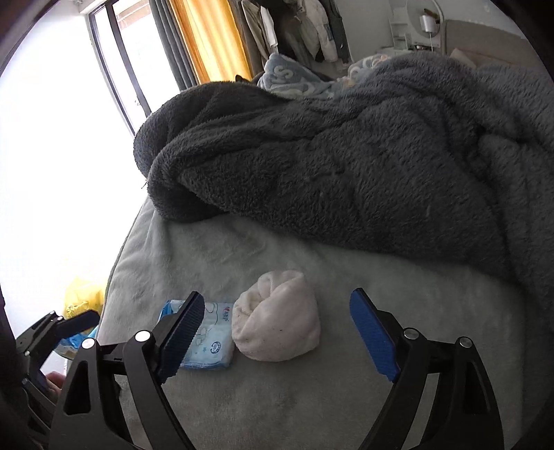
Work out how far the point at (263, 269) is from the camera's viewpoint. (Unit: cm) 20.7
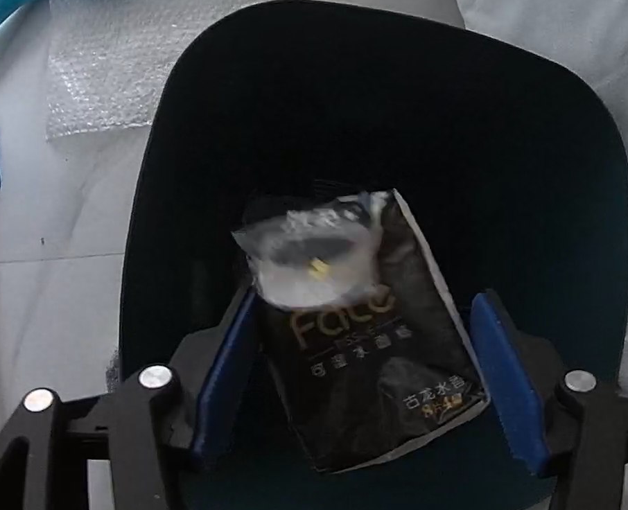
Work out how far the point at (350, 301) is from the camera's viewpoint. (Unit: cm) 11.6
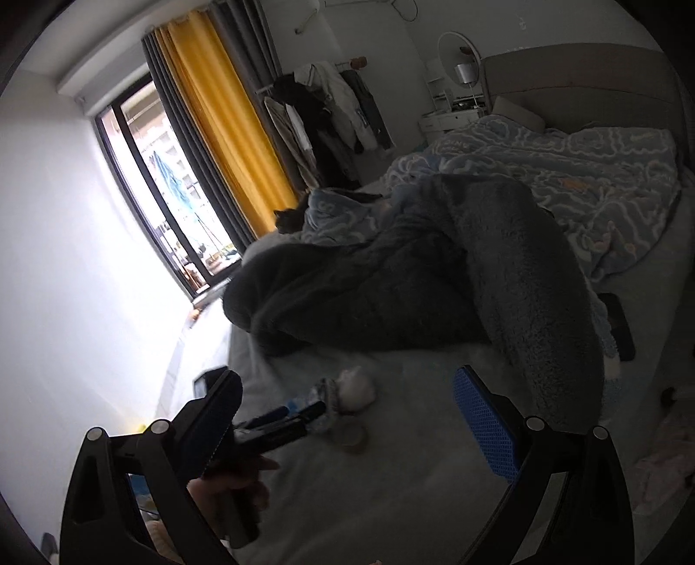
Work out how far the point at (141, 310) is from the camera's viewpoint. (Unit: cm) 144.9
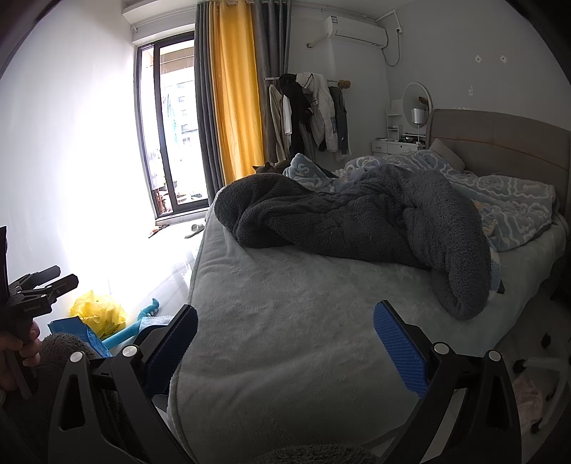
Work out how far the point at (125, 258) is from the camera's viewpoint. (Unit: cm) 143.8
